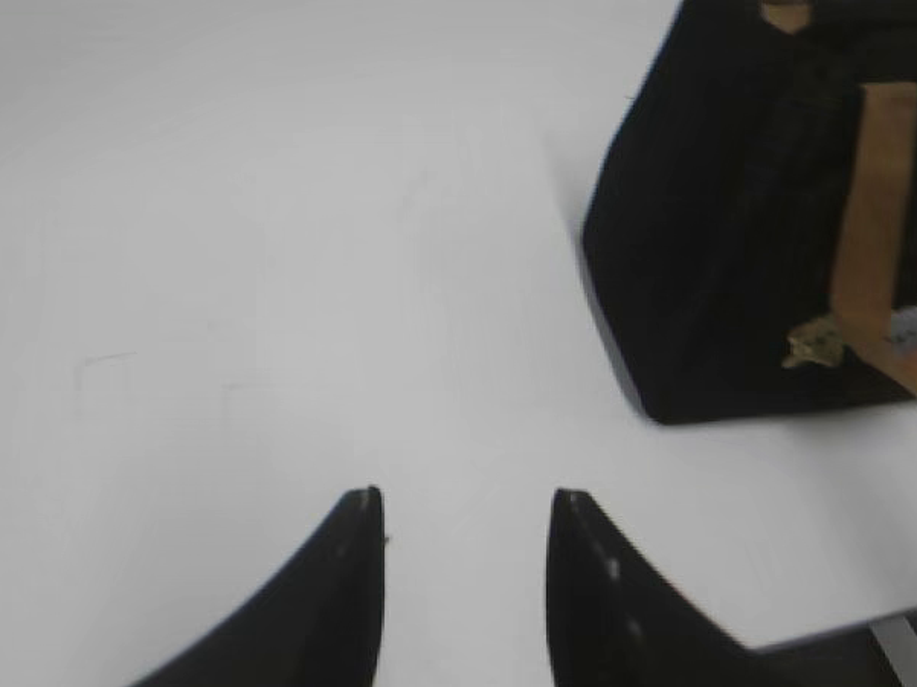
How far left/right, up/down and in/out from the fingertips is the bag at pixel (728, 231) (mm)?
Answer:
Right 119 mm, up 2 mm, forward 234 mm
